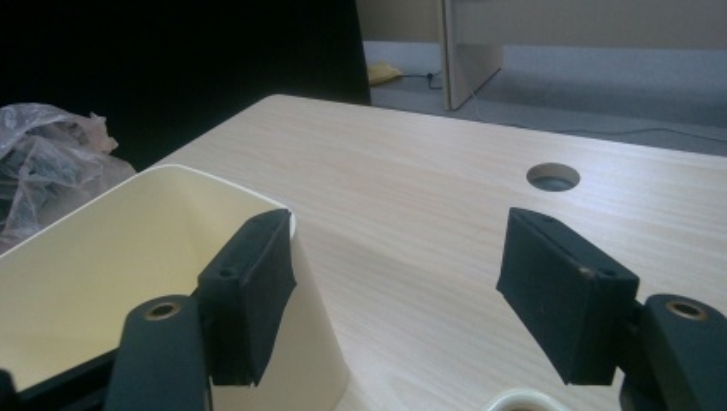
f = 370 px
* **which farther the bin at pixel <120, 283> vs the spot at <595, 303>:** the bin at pixel <120, 283>
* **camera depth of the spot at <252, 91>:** 45.6 inches
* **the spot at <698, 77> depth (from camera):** 66.2 inches
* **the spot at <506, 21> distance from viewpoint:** 58.3 inches
